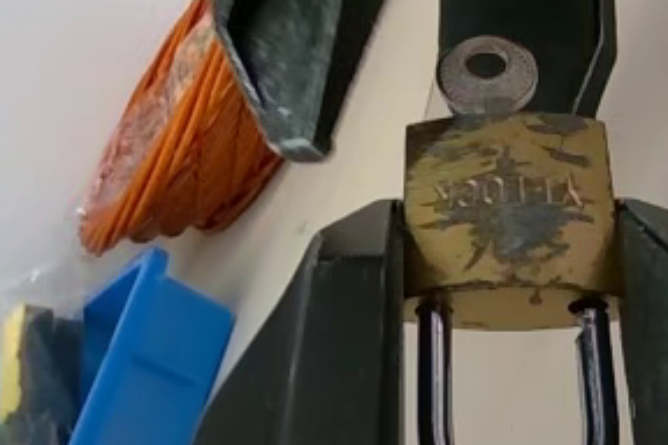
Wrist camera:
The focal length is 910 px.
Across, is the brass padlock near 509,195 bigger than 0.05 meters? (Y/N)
N
